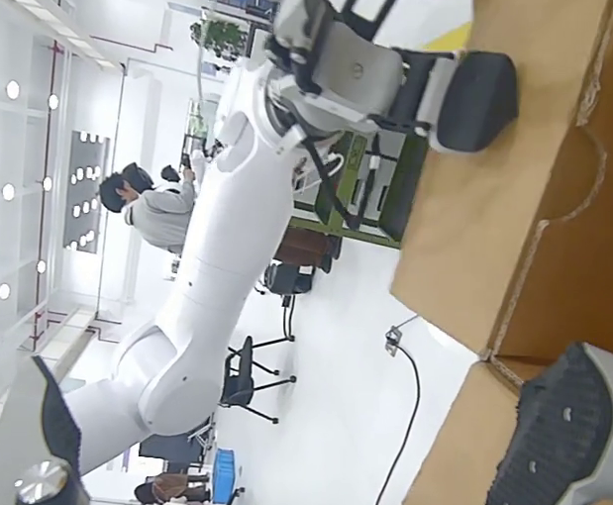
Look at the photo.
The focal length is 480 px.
Taking depth into account, the surface at (328, 391) and the surface at (187, 82) are 4.64 m apart.
The straight-line distance between the surface at (8, 324) and the surface at (94, 54) is 3.45 m.
The surface at (328, 391) has a depth from the camera of 2.82 m.
Relative to the camera, the surface at (8, 324) sits at a depth of 5.54 m.
The z-distance from the camera to the surface at (564, 243) is 0.28 m.
